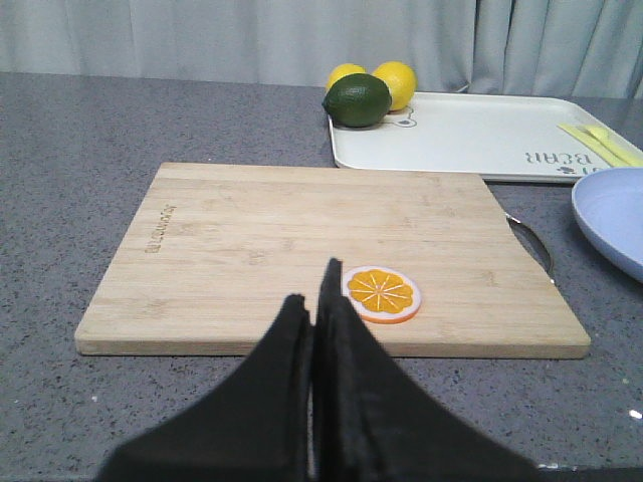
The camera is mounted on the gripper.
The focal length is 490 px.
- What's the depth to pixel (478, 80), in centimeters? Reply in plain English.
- The z-distance from the camera to pixel (478, 80) is 80.5 centimeters.
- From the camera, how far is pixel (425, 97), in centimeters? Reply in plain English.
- From where the picture was taken, pixel (425, 97) is about 75.6 centimeters away.
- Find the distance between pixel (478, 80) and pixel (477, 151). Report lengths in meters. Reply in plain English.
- In the real scene, pixel (478, 80) and pixel (477, 151) are separated by 0.250 meters, point to point.
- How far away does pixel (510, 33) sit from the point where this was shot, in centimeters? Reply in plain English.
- Along the camera's viewing axis, pixel (510, 33) is 76.8 centimeters out.
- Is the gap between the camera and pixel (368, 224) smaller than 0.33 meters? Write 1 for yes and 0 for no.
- 0
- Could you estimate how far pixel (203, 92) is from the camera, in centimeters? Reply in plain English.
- Pixel (203, 92) is at a depth of 74.1 centimeters.
